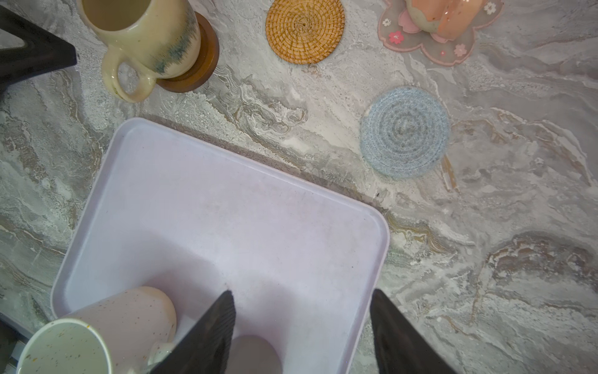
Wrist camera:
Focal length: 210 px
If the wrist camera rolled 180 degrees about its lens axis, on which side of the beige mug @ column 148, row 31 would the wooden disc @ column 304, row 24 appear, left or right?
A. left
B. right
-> A
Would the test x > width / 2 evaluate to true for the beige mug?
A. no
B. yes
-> A
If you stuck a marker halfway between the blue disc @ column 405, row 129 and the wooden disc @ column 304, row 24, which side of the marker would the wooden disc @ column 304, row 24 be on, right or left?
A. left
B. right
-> A
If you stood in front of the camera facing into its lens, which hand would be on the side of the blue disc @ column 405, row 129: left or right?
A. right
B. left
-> B
